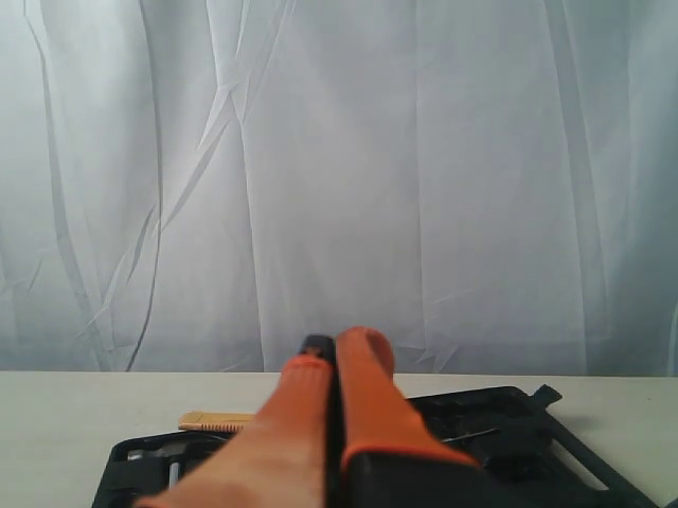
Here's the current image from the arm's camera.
depth of the white curtain @ (423, 160)
Answer: The scene depth at the white curtain @ (423, 160) is 72.7 cm.
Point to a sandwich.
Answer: I can't spot any sandwich.
what depth is point (421, 303) at
Answer: The depth of point (421, 303) is 76.8 cm.
depth of point (578, 483)
Answer: From the look of it, point (578, 483) is 42.3 cm from the camera.
